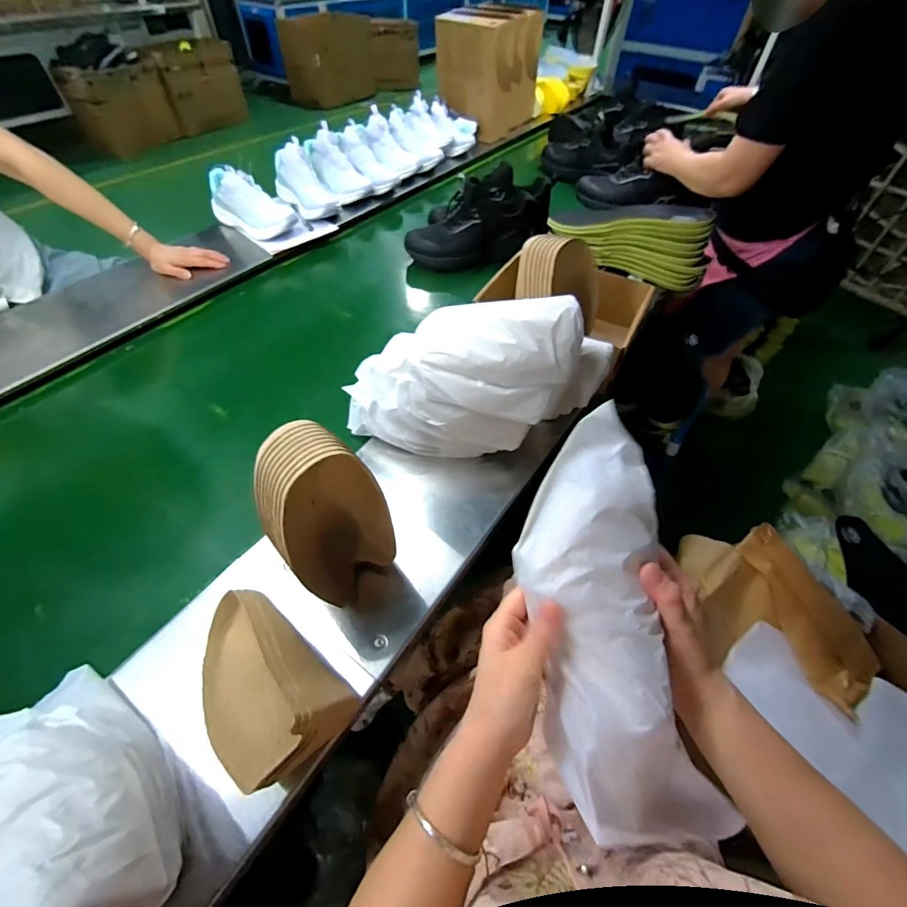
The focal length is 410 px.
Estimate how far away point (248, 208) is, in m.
0.94
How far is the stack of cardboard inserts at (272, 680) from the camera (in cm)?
40.9
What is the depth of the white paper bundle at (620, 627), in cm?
31.5
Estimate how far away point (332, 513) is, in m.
0.40
